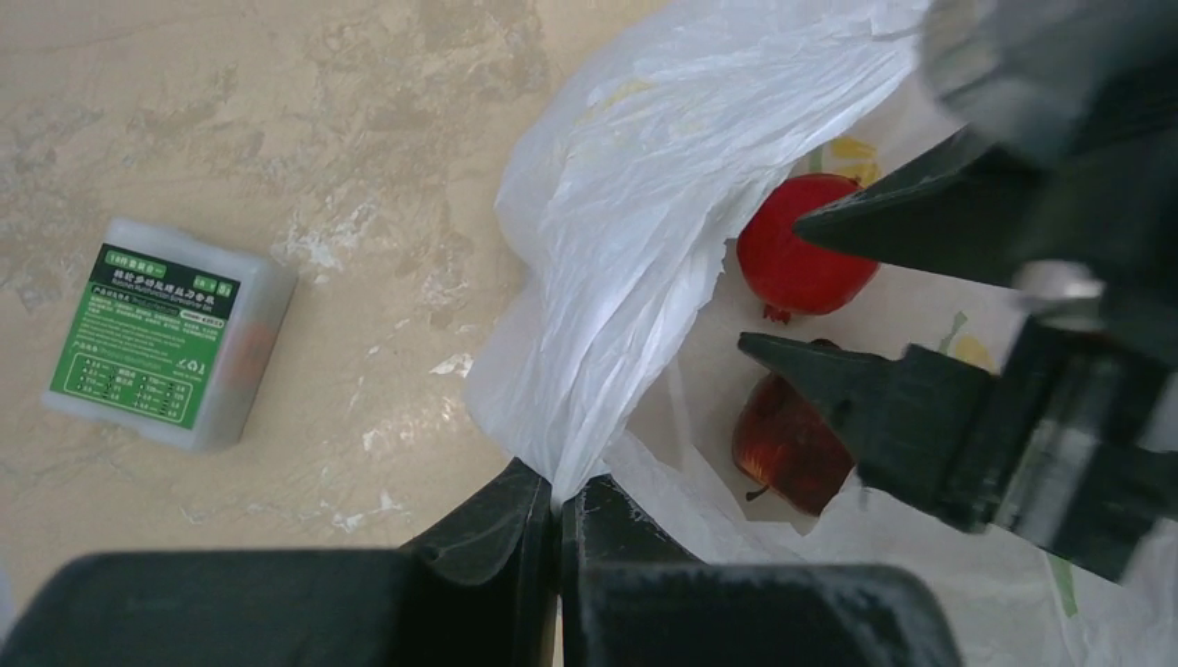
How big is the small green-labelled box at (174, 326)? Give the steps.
Actual span ≈ 10.1 cm
Edges: (137, 430), (205, 243)
Span in pixels = √((205 - 137)² + (430 - 243)²) = 199 px
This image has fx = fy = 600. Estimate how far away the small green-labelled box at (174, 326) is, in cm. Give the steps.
Distance = focal length × actual span / span in pixels = 600 × 10.1 / 199 = 30.5 cm
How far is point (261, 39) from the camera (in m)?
0.360
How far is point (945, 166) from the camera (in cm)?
14.7
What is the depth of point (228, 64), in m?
0.358
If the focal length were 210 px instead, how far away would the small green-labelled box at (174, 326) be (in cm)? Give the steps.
Distance = focal length × actual span / span in pixels = 210 × 10.1 / 199 = 10.7 cm
